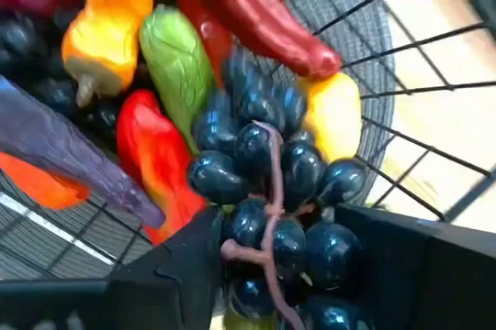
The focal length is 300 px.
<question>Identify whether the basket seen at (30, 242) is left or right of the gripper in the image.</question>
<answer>left</answer>
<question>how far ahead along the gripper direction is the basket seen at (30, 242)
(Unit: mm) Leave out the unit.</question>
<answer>106</answer>
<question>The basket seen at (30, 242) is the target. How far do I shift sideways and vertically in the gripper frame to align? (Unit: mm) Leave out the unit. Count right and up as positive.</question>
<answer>-191, -87</answer>
